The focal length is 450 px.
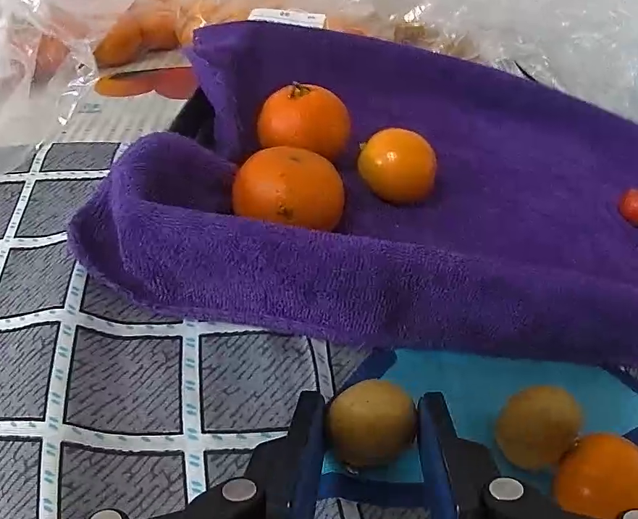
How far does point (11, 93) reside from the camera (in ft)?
0.626

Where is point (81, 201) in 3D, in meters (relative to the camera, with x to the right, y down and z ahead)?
(-0.101, -0.026, 0.170)

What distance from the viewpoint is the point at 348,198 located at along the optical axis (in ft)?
0.625

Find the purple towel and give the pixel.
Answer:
(494, 253)

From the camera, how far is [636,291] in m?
0.134

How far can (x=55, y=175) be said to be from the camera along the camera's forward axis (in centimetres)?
17.5

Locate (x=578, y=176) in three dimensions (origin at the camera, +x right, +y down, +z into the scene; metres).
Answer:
(0.168, -0.058, 0.253)

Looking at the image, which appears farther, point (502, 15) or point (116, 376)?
point (502, 15)

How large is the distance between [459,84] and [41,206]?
0.257 m

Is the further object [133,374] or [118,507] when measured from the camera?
[133,374]

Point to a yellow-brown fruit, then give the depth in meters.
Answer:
[371,421], 0.108 meters

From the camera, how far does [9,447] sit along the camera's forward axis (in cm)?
9.8

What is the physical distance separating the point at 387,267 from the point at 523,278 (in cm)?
4.5

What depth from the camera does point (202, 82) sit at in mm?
185

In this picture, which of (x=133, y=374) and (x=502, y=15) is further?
(x=502, y=15)

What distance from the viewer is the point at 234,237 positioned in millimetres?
124

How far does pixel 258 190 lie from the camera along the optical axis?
0.149 m

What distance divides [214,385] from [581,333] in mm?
127

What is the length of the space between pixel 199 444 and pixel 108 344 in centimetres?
4.5
